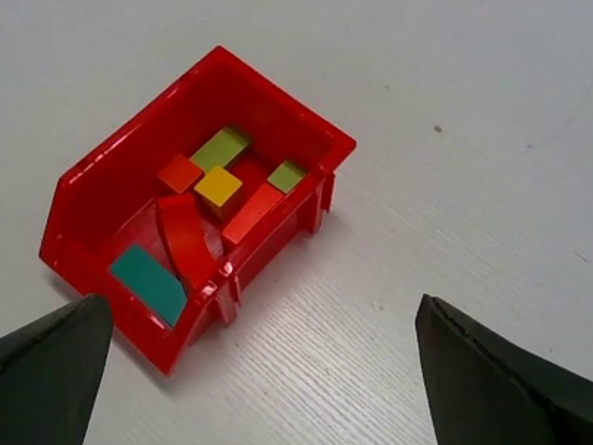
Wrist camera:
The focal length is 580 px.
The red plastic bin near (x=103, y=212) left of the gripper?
yes
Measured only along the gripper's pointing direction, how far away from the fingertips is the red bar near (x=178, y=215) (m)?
approximately 0.181 meters
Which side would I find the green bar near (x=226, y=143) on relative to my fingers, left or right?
left
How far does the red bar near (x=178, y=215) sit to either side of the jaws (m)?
0.069 meters to the left
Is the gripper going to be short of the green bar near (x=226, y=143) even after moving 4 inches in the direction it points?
yes
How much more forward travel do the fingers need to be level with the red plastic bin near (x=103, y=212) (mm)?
approximately 178 millimeters
